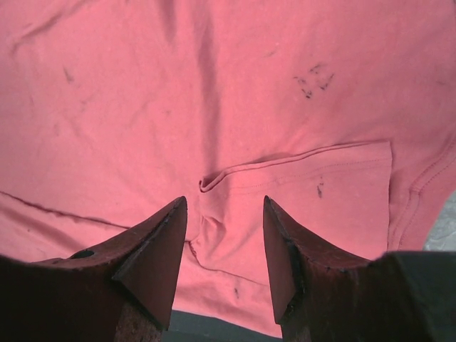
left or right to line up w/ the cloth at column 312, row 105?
Right
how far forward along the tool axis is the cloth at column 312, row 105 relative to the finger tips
10.7 cm
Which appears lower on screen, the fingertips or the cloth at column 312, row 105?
The fingertips
